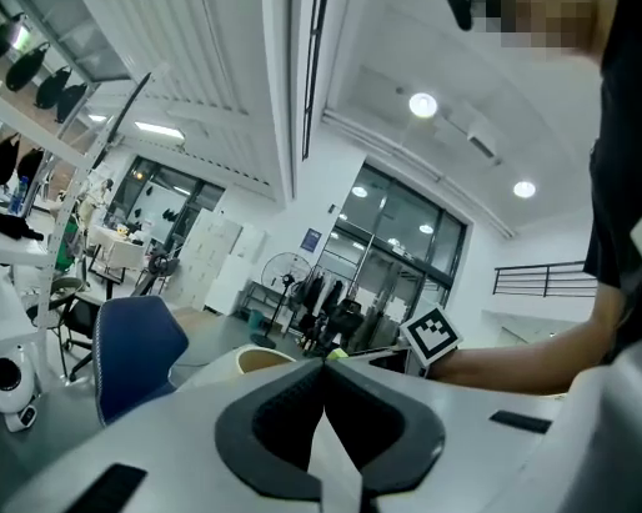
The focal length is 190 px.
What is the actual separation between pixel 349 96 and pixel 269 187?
3.157m

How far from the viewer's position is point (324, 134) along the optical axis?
167.71 inches

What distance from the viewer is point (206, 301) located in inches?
117.99

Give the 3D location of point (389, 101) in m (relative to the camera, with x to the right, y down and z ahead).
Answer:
(1.592, -3.693, 3.667)

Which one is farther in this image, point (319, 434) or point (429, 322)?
point (319, 434)

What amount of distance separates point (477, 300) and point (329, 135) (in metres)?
5.809

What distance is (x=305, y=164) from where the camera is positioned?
13.464 ft

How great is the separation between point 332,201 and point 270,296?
2404mm

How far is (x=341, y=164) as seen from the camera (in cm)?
423.6

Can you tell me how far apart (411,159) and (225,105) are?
13.281ft

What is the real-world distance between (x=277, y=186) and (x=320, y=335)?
2520mm

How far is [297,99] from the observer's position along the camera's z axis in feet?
5.268

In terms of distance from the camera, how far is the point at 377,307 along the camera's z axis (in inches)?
164.70

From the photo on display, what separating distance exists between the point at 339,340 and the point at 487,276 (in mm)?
4870

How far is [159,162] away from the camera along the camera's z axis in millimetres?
3736

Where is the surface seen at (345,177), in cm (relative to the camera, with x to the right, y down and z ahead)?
(56.0, -182.6, 420.3)

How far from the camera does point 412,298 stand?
170.23 inches

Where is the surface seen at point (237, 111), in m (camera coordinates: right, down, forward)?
(-1.029, -1.833, 1.954)

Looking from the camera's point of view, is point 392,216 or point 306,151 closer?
point 306,151

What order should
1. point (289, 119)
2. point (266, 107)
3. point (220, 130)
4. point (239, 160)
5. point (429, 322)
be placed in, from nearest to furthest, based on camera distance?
1. point (429, 322)
2. point (266, 107)
3. point (289, 119)
4. point (220, 130)
5. point (239, 160)

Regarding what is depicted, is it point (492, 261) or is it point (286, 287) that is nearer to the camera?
point (286, 287)

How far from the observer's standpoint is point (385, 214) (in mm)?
4570

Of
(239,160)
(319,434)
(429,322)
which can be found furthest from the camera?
(239,160)
